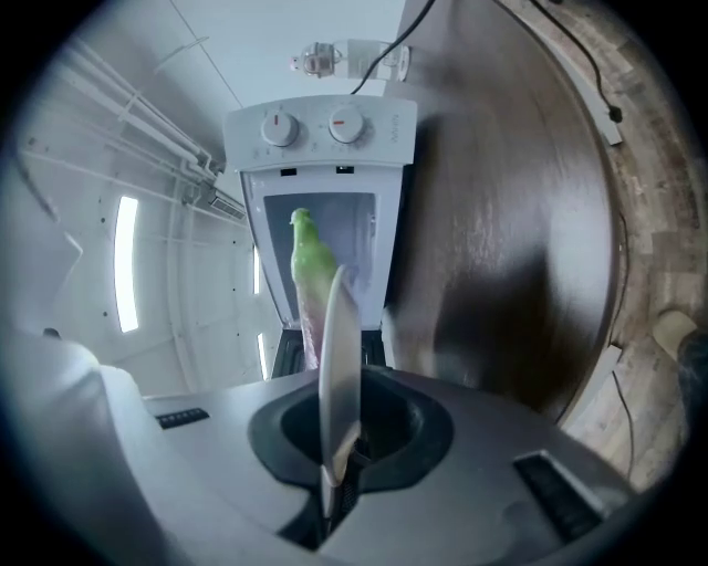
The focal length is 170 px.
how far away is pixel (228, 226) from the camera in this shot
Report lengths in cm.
292.9 cm
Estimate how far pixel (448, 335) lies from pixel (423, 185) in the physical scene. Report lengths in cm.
17.0 cm
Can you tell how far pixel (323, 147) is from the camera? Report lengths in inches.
6.5 in
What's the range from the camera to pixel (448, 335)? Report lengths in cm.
13.9 cm
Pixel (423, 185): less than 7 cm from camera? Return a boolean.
false
